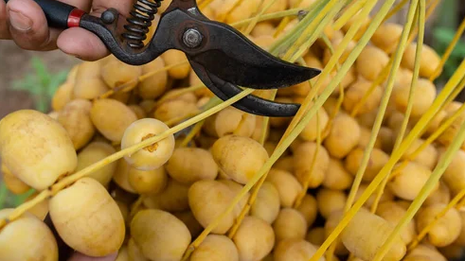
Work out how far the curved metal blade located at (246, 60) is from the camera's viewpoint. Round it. 16 inches.
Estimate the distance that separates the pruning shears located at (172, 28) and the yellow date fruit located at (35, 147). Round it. 4 inches.
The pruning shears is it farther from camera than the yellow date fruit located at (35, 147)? Yes.
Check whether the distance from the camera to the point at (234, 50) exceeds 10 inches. Yes.
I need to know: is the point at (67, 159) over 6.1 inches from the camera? Yes.
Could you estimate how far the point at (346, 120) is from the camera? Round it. 19 inches.
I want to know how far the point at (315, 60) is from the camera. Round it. 20 inches.
